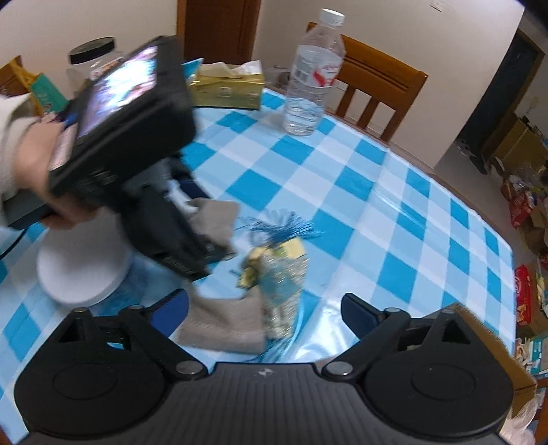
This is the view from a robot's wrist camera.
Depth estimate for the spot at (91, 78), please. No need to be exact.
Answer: About 12 inches.
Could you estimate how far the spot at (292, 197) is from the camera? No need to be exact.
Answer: 13 inches or so.
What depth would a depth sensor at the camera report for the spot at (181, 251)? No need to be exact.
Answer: 6 inches from the camera.
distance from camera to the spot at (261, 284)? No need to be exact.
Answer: About 9 inches from the camera.
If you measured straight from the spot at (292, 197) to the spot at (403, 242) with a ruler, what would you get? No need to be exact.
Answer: About 7 inches.
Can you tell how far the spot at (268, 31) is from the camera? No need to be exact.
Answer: The spot at (268, 31) sits about 63 inches away.
